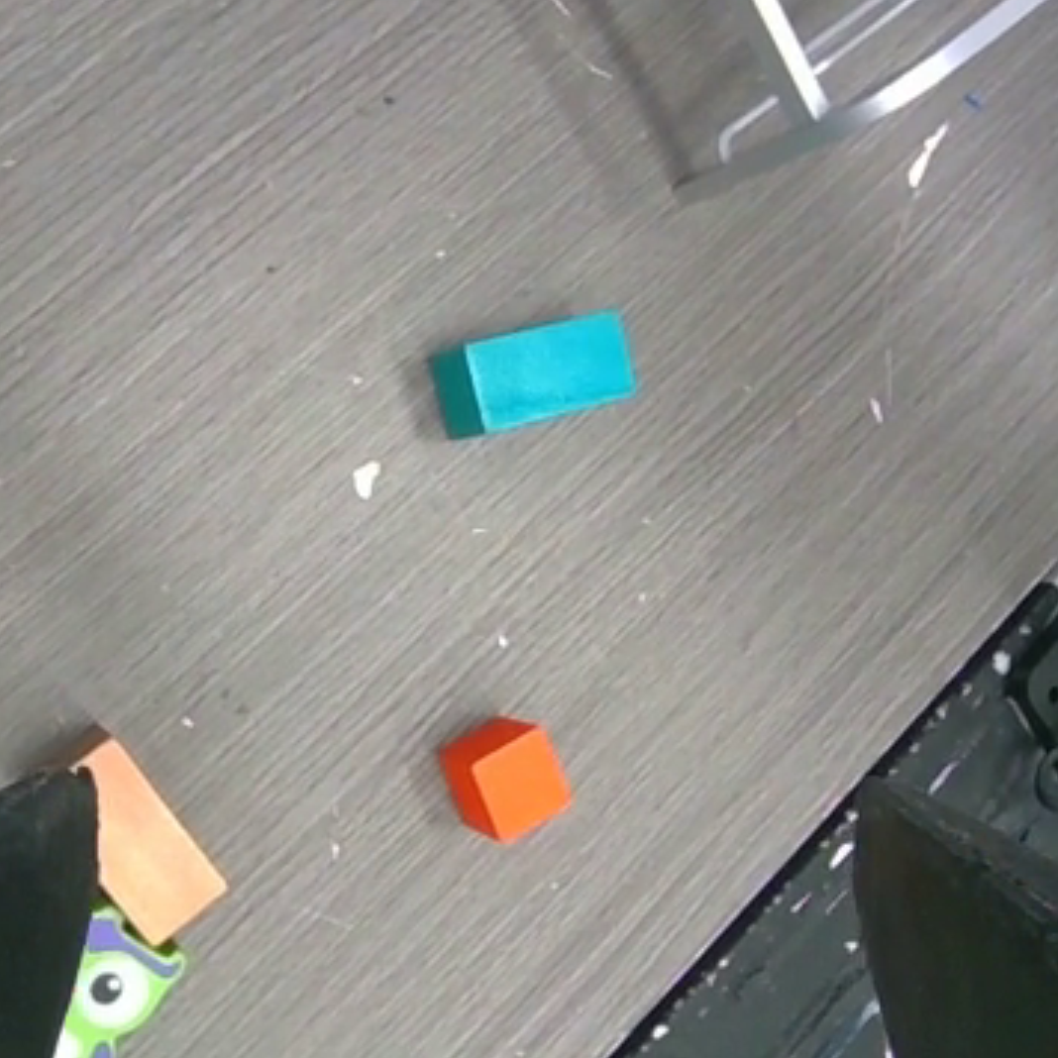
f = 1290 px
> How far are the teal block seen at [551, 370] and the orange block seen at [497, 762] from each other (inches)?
4.3 inches
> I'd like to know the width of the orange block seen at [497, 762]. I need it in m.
0.031 meters
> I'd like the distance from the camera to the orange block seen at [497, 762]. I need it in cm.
35.8 centimeters
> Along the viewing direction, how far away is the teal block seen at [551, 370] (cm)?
35.4 centimeters
